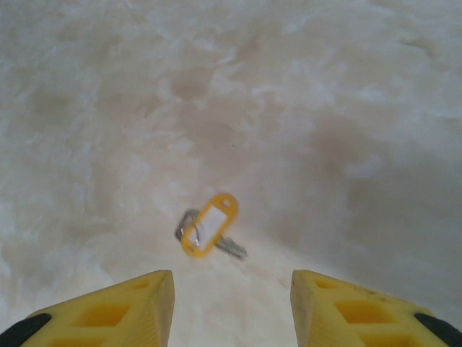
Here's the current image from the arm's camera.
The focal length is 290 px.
Looking through the camera, the yellow tag located at (219, 213) is about 19.8 cm away.
The physical width of the yellow tag located at (219, 213) comes out to 2.2 cm.
From one end to the other, the yellow tag located at (219, 213) is roughly 4.9 cm.
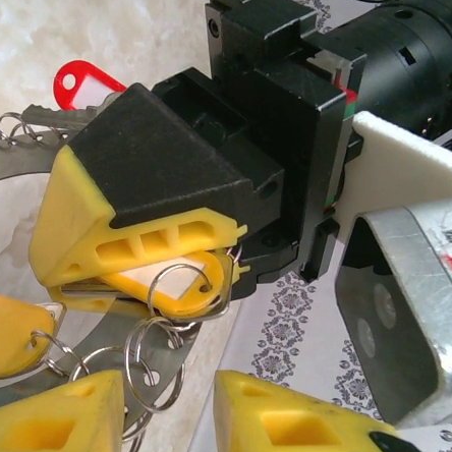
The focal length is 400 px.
Looking through the camera, the red tag located at (81, 85) is about 15.7 cm away.
From one end to the other, the red tag located at (81, 85) is roughly 2.4 cm.
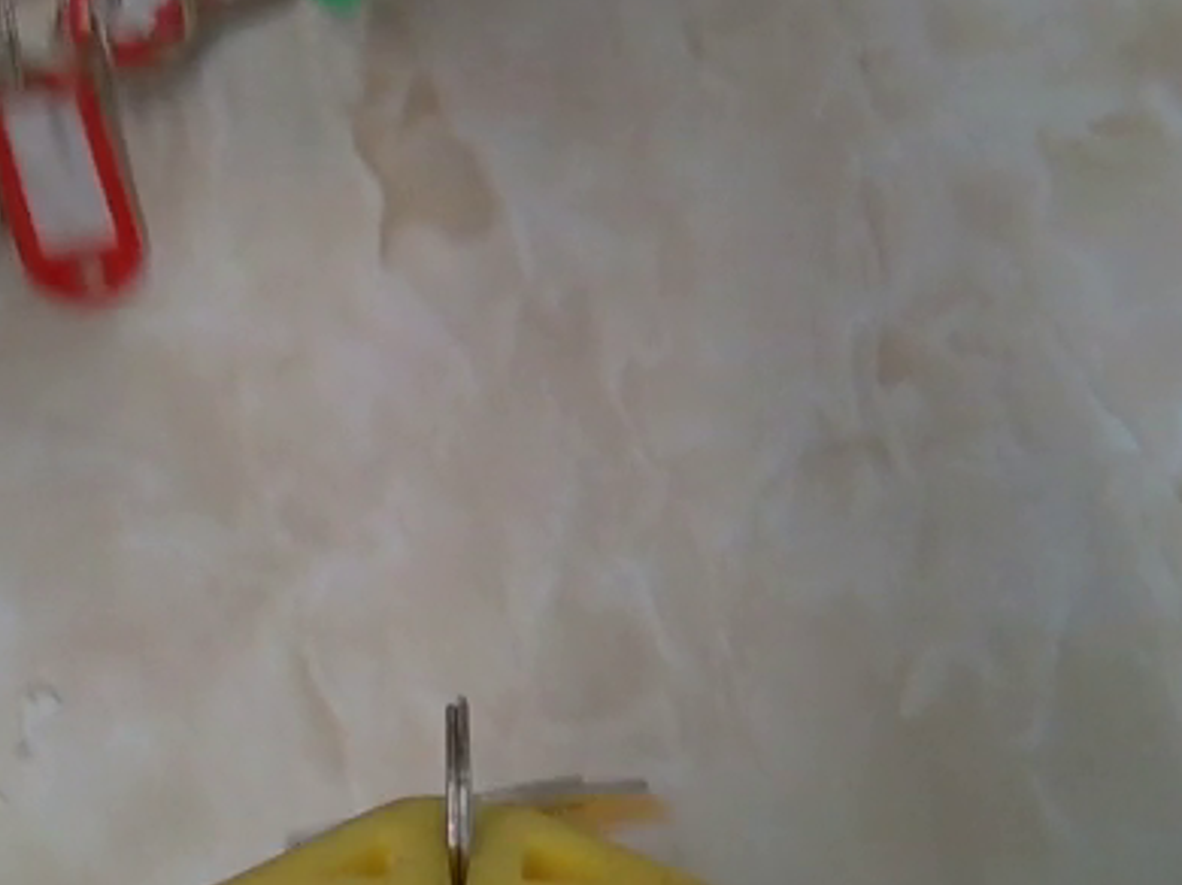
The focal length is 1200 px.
Looking through the camera, the red-tagged key located at (65, 192) is about 22.7 cm away.
